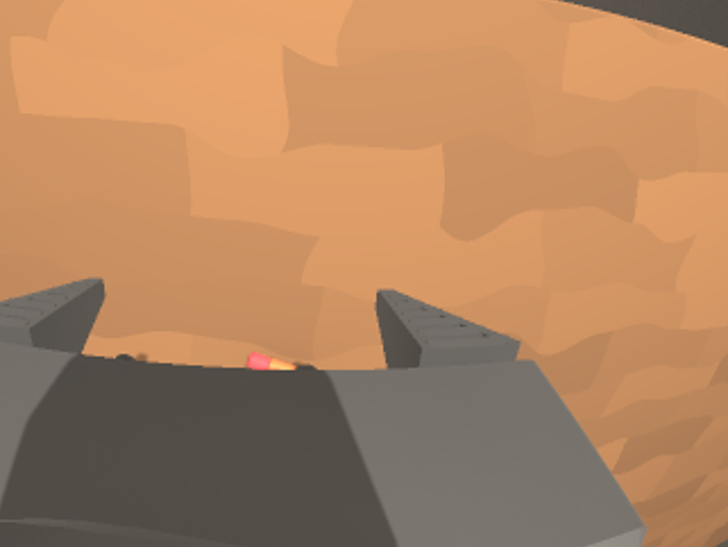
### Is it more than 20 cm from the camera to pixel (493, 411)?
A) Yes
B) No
B)

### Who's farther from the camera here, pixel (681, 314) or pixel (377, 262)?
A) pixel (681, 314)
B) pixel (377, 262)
A)

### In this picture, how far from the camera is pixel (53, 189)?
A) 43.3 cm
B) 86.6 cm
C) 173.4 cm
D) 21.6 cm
D)

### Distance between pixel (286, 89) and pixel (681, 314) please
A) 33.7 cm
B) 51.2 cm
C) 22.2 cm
A)

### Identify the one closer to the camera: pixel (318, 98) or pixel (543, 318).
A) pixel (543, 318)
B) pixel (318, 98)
B)

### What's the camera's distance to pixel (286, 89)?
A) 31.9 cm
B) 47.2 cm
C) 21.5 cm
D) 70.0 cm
C)

